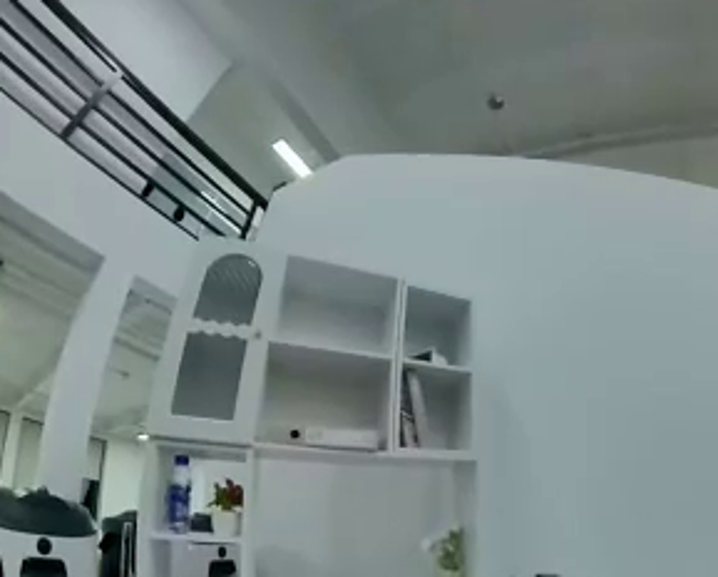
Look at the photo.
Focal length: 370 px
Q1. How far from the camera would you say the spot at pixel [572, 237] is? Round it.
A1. Approx. 5 feet.

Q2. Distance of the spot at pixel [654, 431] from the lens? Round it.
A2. Approx. 3 feet.

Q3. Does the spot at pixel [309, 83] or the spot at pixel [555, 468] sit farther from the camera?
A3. The spot at pixel [309, 83].

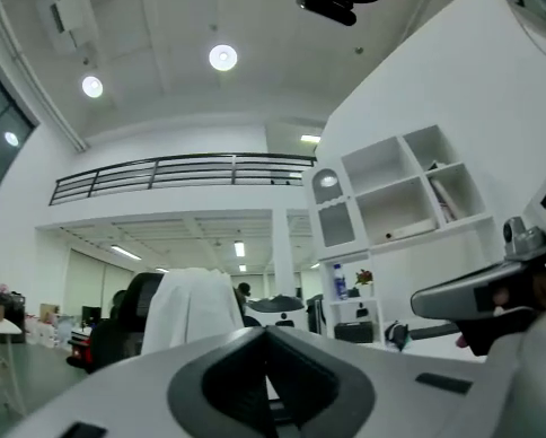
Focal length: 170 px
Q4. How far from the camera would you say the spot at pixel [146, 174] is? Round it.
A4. Approx. 9 feet.

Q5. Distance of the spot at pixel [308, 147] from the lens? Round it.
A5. Approx. 15 feet.

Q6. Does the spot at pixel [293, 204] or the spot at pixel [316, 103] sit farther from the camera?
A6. The spot at pixel [316, 103].

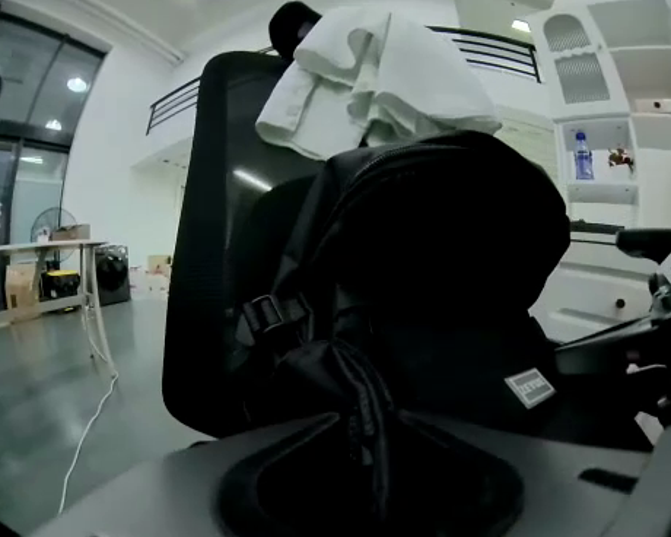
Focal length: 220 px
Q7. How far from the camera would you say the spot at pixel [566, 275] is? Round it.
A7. Approx. 1 foot.

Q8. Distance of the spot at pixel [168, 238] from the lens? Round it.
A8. Approx. 14 feet.

